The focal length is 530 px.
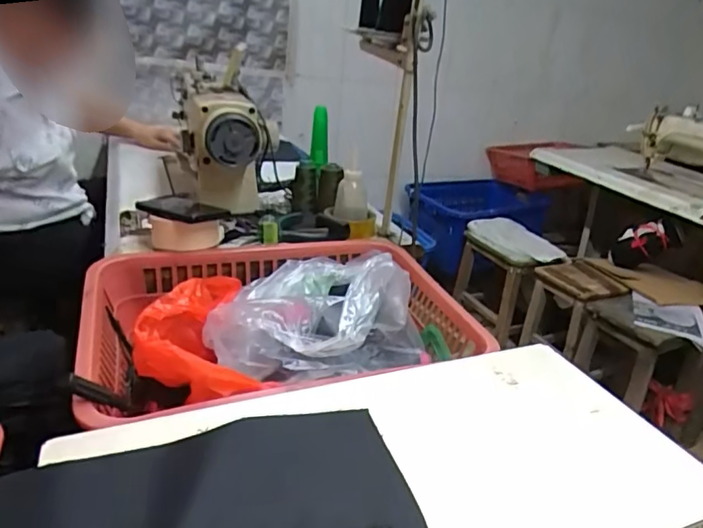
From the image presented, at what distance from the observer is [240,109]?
92.9 centimetres

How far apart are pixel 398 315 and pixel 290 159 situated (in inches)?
39.83

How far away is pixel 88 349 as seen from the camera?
65.3cm

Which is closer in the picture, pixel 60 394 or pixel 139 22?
pixel 60 394

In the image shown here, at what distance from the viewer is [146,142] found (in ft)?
5.001

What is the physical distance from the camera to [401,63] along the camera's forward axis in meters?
0.824

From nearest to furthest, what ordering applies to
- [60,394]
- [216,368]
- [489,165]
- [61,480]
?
[61,480], [216,368], [60,394], [489,165]

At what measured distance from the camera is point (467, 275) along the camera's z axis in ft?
6.932

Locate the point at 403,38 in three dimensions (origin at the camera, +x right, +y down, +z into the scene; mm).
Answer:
(80, -346, 819)

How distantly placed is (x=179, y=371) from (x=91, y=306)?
0.704 ft

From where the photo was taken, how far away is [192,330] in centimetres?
66.2

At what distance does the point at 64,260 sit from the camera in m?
1.162

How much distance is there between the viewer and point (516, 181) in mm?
2345

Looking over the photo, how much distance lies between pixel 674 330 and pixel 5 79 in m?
1.672

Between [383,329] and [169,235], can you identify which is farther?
[169,235]

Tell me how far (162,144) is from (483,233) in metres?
1.156

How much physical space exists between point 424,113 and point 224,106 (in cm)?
34.9

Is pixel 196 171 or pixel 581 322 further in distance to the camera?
pixel 581 322

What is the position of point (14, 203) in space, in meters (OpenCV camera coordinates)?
(-0.712, -0.129, 1.190)

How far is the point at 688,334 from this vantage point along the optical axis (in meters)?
1.358

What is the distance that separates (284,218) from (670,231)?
1.277m

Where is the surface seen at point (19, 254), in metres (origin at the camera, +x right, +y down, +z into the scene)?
(-0.685, -0.020, 1.160)

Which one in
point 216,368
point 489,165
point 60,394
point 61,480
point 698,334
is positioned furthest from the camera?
point 489,165
